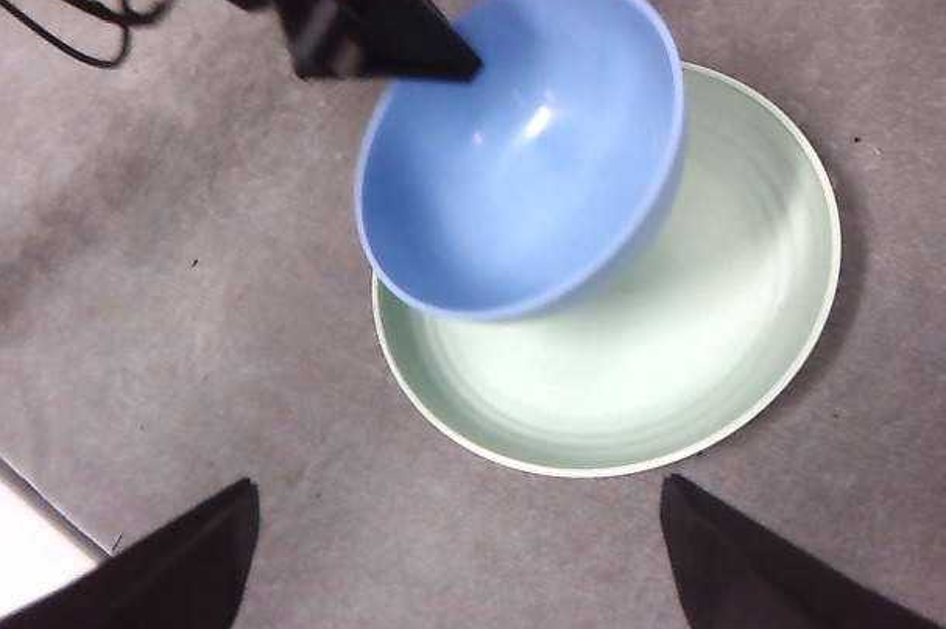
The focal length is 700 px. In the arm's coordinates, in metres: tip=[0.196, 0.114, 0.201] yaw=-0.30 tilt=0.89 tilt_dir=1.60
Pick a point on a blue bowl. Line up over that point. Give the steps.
Blue bowl: at (515, 186)
Going straight down, the gripper lands at: (627, 597)
Error right in the picture ≈ -0.025 m
Error up in the picture ≈ 0.165 m
Picture right, in the arm's axes = (cos(yaw), sin(yaw)) = (cos(-0.30), sin(-0.30)) = (0.955, -0.296)
Picture up, in the arm's axes = (-sin(yaw), cos(yaw)) = (0.296, 0.955)
Move = error right * picture right + error up * picture up = -0.025 * (0.955, -0.296) + 0.165 * (0.296, 0.955) = (0.025, 0.165) m
New position = tip + move = (0.196, 0.114) + (0.025, 0.165) = (0.221, 0.279) m
Distance to move = sqrt(0.025^2 + 0.165^2) = 0.167 m
Lined up before the move (within 0.02 m)? 0.167 >= 0.02, so no
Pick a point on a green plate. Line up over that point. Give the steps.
Green plate: at (631, 379)
Going straight down, the gripper lands at: (627, 597)
Error right in the picture ≈ 0.012 m
Error up in the picture ≈ 0.086 m
Picture right, in the arm's axes = (cos(yaw), sin(yaw)) = (cos(-0.30), sin(-0.30)) = (0.955, -0.296)
Picture up, in the arm's axes = (-sin(yaw), cos(yaw)) = (0.296, 0.955)
Move = error right * picture right + error up * picture up = 0.012 * (0.955, -0.296) + 0.086 * (0.296, 0.955) = (0.037, 0.079) m
New position = tip + move = (0.196, 0.114) + (0.037, 0.079) = (0.233, 0.193) m
Distance to move = sqrt(0.037^2 + 0.079^2) = 0.087 m
Lined up before the move (within 0.02 m)? 0.087 >= 0.02, so no
